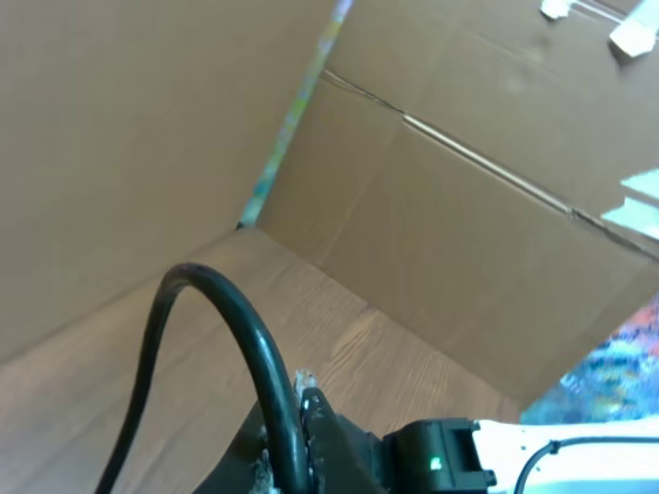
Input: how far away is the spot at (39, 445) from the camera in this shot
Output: 55.2cm
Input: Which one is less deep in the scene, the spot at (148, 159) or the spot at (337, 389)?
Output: The spot at (148, 159)
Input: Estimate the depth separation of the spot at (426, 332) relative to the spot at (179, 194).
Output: 33.0cm
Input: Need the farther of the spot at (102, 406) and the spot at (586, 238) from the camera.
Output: The spot at (586, 238)
